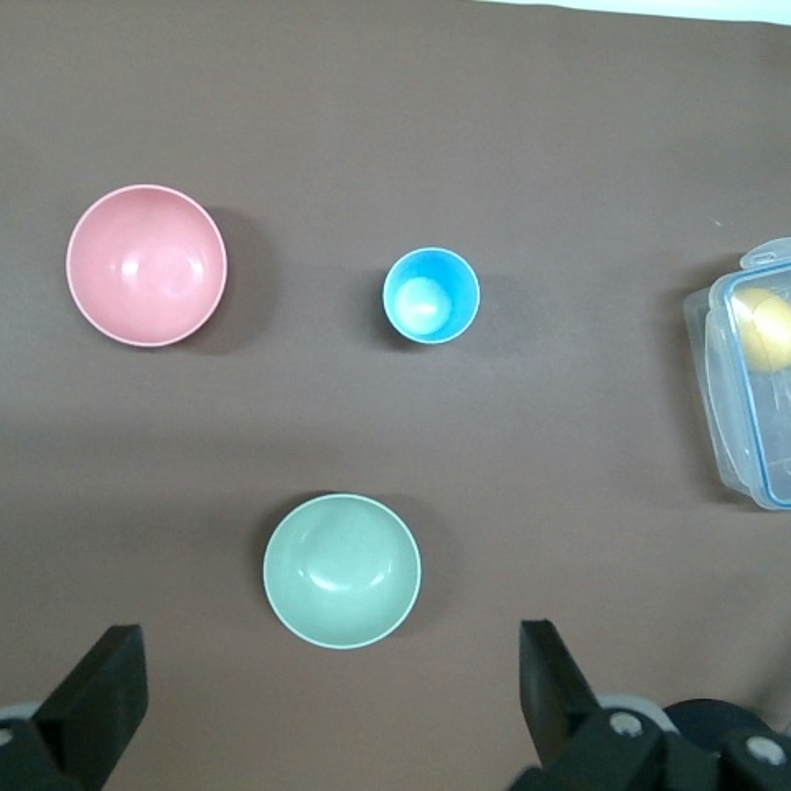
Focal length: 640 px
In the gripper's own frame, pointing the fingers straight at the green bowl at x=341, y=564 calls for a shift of 1.7 centimeters to the left and 13.9 centimeters down.
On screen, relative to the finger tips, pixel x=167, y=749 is lower.
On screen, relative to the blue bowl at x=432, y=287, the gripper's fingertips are lower.
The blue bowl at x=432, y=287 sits 44.3 centimeters from the gripper's fingertips.
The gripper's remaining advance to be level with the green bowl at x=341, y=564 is 40.4 centimeters.
